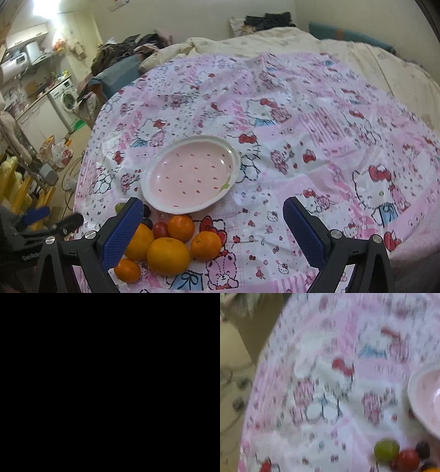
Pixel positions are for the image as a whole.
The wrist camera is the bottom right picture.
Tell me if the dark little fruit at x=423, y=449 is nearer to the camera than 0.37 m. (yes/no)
Yes.

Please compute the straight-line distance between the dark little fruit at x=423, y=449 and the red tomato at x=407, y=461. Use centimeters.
They're about 3 cm apart.

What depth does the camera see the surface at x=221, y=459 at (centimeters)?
Roughly 82 cm from the viewpoint.

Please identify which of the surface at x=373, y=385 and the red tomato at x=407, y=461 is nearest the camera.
The red tomato at x=407, y=461 is closest.

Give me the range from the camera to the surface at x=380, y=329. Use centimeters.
42 cm.

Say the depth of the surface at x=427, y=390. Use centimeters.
The depth is 29 cm.

